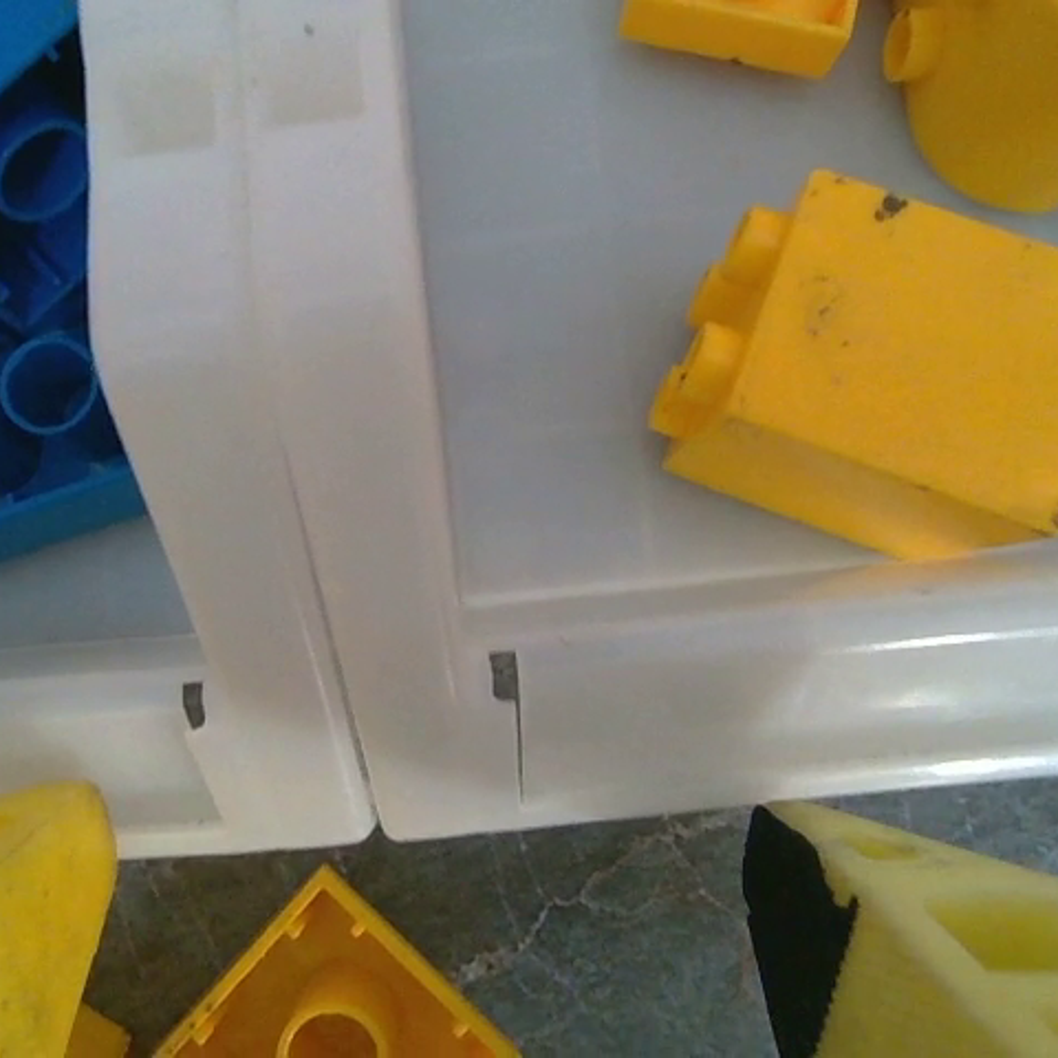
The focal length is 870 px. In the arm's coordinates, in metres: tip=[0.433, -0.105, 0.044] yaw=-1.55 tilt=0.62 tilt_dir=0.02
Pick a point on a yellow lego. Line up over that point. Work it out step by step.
Yellow lego: at (893, 380)
Where the gripper would land: (425, 851)
Gap right in the image ≈ 0.053 m
Gap up in the image ≈ 0.051 m
Image right, in the arm's axes = (cos(yaw), sin(yaw)) = (cos(-1.55), sin(-1.55)) = (0.021, -1.000)
Image up, in the arm's axes = (-sin(yaw), cos(yaw)) = (1.000, 0.021)
Move = gap right × image right + gap up × image up = 0.053 × (0.021, -1.000) + 0.051 × (1.000, 0.021) = (0.052, -0.052) m
Goal = tip + move = (0.433, -0.105) + (0.052, -0.052) = (0.485, -0.157) m
Distance to move = √(0.052² + (-0.052)²) = 0.074 m
Already lined up (within 0.02 m)? 0.074 ≥ 0.02, so no
